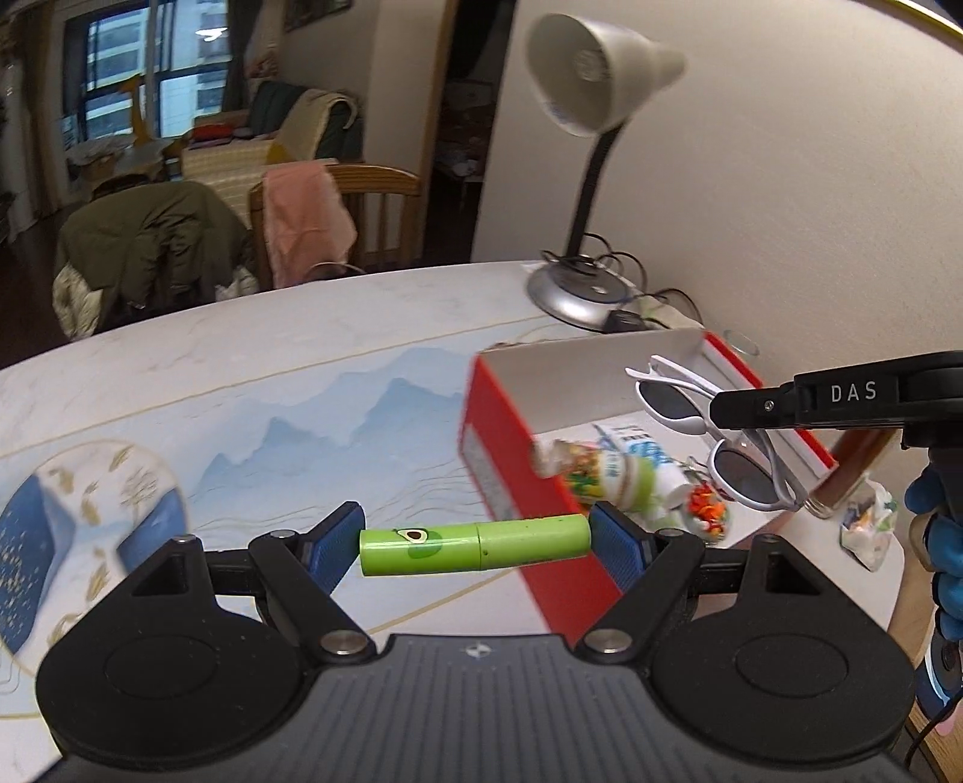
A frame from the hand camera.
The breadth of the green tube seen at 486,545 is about 1.5 cm.
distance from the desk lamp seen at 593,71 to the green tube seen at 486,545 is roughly 47.5 cm
